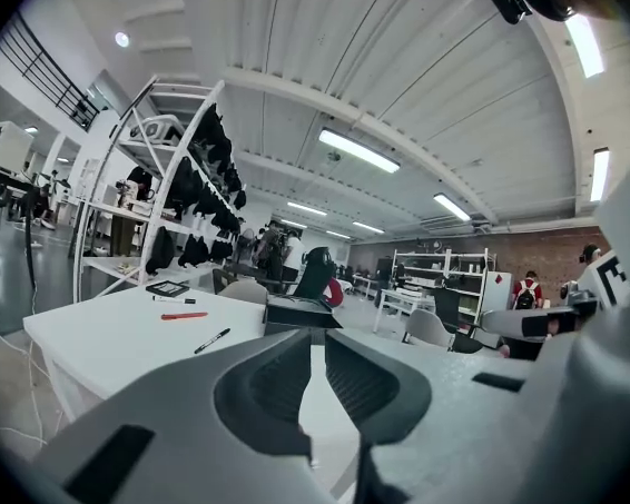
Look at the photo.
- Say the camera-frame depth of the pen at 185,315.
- Somewhere near 0.39 m.
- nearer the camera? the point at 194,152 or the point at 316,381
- Looks like the point at 316,381.
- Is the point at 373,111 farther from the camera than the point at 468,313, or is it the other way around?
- That's the point at 468,313.
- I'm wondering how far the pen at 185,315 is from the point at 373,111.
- They're about 2.41 m apart.
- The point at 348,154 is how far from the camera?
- Somewhere near 2.49 m.
